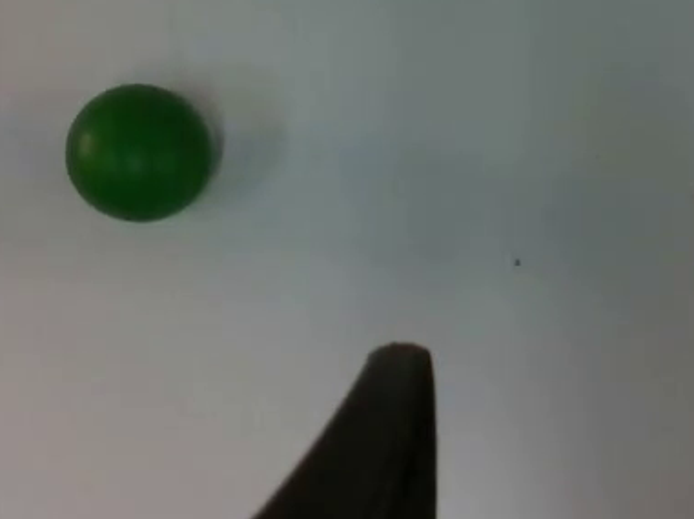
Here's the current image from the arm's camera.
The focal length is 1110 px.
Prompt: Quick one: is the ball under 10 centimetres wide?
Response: Yes

